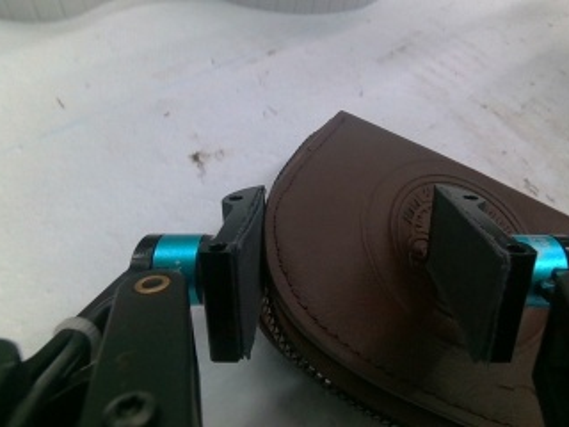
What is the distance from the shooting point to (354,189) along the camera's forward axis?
109 millimetres

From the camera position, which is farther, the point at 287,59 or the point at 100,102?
the point at 287,59

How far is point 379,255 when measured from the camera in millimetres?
96

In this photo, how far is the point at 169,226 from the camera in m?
0.130

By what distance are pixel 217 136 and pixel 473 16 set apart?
0.674ft

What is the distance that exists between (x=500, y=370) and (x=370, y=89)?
141 millimetres

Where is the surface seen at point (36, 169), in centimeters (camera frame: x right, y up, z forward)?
(-8.3, 1.5, 13.5)

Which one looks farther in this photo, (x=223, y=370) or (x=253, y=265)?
(x=223, y=370)

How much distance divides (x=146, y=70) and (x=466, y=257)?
0.152 m

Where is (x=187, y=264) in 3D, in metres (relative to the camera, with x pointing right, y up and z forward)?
(-0.019, -0.010, 0.077)

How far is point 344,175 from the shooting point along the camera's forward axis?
113 mm

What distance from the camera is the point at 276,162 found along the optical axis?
152 millimetres

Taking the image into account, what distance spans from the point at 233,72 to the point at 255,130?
0.037m

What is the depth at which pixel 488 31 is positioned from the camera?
0.240 m

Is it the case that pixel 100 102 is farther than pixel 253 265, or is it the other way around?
pixel 100 102

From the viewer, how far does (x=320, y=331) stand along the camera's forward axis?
0.281 feet

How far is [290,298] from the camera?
0.296 ft

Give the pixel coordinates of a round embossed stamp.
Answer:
[422,217]

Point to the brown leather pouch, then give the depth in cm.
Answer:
(365, 267), 9.4 cm
